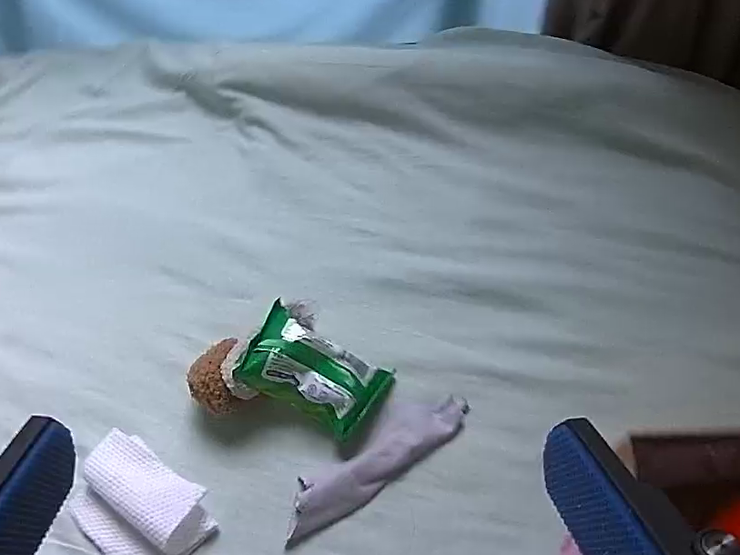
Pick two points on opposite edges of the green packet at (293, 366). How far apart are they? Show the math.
Physical size ≈ 9.2 cm
Opposite edges: (253, 336), (365, 421)
Apparent size = √((365 − 253)² + (421 − 336)²) = 141 px
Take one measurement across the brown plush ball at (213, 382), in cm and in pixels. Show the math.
Physical size ≈ 4.6 cm
Opposite edges: (210, 347), (217, 414)
Apparent size = √((217 − 210)² + (414 − 347)²) = 67 px
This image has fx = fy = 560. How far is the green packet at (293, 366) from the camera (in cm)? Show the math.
Distance = focal length × physical size / apparent size = 560 × 9.2 / 141 = 36.5 cm
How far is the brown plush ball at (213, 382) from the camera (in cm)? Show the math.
Distance = focal length × physical size / apparent size = 560 × 4.6 / 67 = 38.4 cm
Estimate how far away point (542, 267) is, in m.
0.43
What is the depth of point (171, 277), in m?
0.45
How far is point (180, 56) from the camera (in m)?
0.62
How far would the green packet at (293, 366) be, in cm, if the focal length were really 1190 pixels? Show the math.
Distance = focal length × physical size / apparent size = 1190 × 9.2 / 141 = 77.6 cm
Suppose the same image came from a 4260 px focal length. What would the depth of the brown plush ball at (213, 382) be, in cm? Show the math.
Distance = focal length × physical size / apparent size = 4260 × 4.6 / 67 = 292.5 cm
